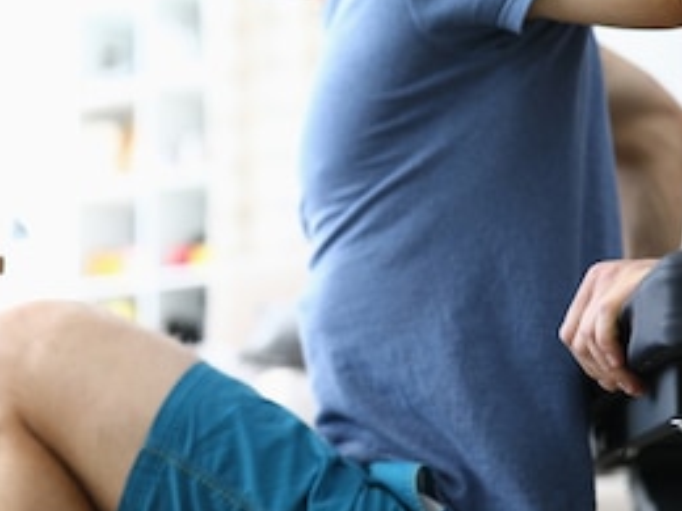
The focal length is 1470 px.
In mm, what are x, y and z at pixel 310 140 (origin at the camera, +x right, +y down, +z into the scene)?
(-26, -97, 1245)

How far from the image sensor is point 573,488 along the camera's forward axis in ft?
3.77

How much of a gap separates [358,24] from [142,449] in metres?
0.38

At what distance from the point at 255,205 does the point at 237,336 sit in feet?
4.44

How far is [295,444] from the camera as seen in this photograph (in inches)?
43.7

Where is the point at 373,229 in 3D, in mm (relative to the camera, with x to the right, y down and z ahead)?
(26, -21, 1196)

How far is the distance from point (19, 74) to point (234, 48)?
5.00 feet

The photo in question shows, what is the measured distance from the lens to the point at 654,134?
5.18 feet

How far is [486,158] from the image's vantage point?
1.17m

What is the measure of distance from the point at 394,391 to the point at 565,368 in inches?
5.2

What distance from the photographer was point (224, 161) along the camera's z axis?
4.29m

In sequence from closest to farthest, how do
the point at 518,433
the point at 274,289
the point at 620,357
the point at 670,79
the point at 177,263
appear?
1. the point at 620,357
2. the point at 518,433
3. the point at 274,289
4. the point at 670,79
5. the point at 177,263

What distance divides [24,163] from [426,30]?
4.51 metres

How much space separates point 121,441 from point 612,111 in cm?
73

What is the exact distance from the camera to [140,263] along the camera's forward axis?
15.4ft

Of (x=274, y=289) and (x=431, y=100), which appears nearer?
(x=431, y=100)

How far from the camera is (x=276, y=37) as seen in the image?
4.34 m

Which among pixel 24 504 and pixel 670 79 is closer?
pixel 24 504

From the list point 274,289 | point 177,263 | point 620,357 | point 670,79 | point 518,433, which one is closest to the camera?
point 620,357

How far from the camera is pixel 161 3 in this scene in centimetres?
481

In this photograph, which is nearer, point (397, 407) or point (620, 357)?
point (620, 357)

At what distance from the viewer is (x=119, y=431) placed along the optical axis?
1.07 metres

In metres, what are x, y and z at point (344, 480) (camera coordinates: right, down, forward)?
(0.00, 0.17, 1.10)
